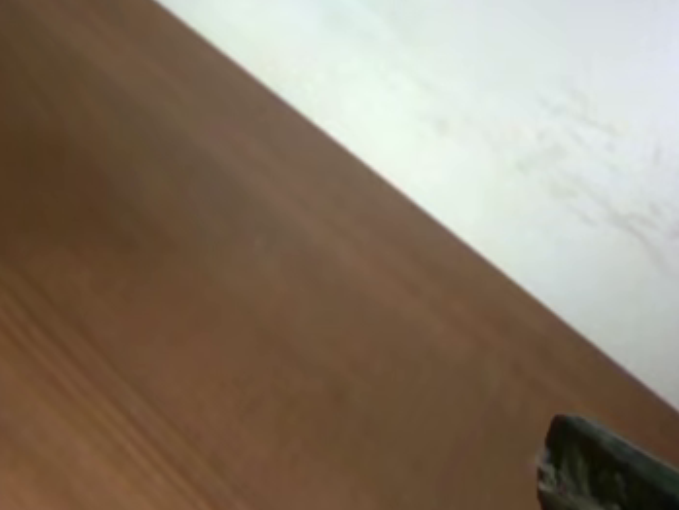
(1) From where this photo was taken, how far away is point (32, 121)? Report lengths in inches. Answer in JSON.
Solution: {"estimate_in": 21.8}
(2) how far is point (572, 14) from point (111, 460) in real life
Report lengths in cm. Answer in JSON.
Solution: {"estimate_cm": 50.9}
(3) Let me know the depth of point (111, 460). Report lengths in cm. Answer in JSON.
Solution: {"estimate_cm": 42.7}
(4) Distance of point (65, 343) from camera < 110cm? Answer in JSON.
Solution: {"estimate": true}
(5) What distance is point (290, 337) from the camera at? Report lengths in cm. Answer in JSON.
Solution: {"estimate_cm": 55.4}
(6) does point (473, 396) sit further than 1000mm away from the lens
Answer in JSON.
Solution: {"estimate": false}
